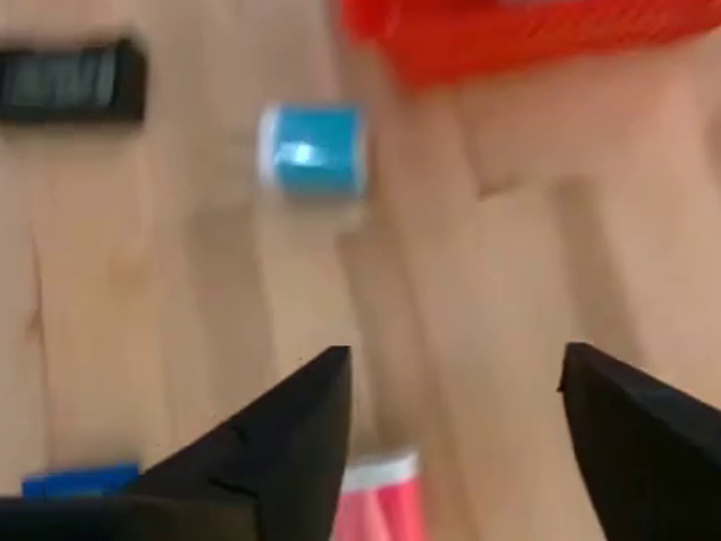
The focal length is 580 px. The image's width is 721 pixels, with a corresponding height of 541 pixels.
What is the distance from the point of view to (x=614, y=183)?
21.6 cm

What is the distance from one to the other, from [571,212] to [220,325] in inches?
5.57

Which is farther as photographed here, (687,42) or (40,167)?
(40,167)

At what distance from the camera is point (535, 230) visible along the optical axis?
0.713 ft

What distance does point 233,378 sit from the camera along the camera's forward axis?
22.7cm

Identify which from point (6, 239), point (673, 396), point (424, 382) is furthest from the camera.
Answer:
point (6, 239)

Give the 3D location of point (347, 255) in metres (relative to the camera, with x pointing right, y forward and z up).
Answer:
(-0.004, 0.228, 0.006)

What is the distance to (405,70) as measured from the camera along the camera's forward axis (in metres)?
0.209

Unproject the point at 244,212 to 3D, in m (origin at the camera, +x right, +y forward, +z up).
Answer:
(-0.045, 0.237, 0.023)

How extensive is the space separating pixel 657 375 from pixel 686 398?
0.142 metres

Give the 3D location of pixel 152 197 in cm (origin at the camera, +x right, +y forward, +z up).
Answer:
(-8.3, 24.3, 2.9)

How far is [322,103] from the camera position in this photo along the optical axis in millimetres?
239

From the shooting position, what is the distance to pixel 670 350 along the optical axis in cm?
20.5

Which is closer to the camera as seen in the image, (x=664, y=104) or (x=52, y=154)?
(x=664, y=104)

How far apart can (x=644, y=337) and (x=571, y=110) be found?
0.301 ft

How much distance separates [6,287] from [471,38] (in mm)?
204

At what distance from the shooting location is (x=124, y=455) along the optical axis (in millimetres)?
229

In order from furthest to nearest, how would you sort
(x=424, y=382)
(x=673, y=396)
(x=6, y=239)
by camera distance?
(x=6, y=239)
(x=424, y=382)
(x=673, y=396)

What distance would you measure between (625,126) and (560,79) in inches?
1.23

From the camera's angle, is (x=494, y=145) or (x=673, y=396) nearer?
(x=673, y=396)

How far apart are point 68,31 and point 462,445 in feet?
0.776

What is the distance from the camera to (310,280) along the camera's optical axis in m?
0.228

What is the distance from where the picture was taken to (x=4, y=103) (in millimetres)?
243
